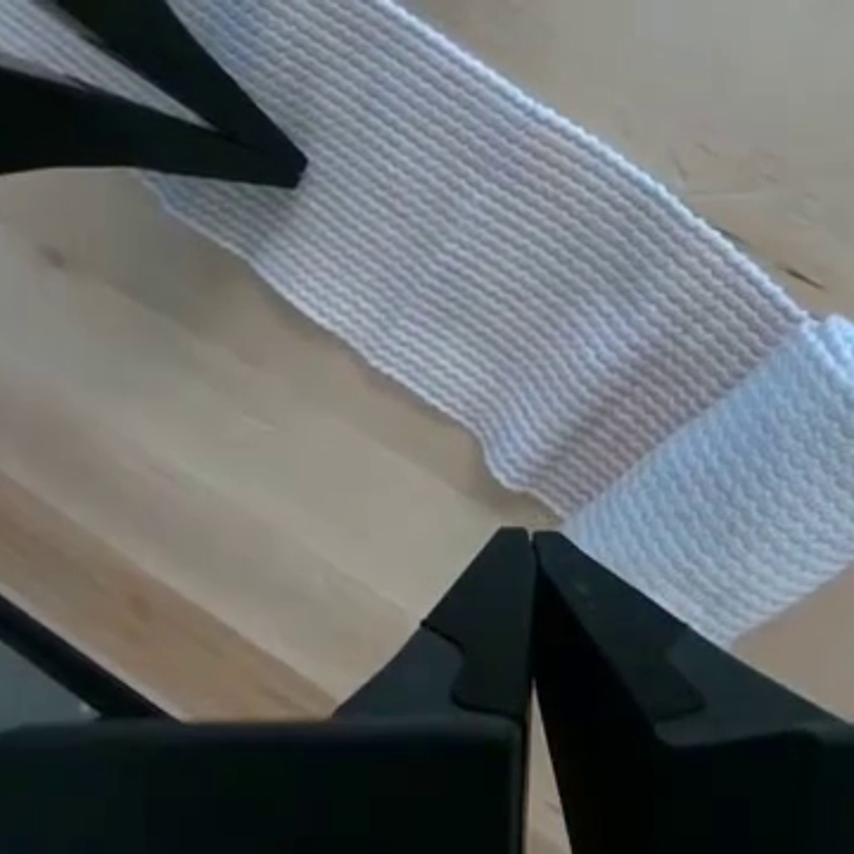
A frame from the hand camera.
Question: If a person has spotted the flat stretch seen at (397,214), is looking leftward in the picture the right advice for finding the short roll seen at (798,456)?
Answer: No

Question: Ignoring the half of the frame that the short roll seen at (798,456) is missing from, which half remains to look at, right or left?
Answer: Right

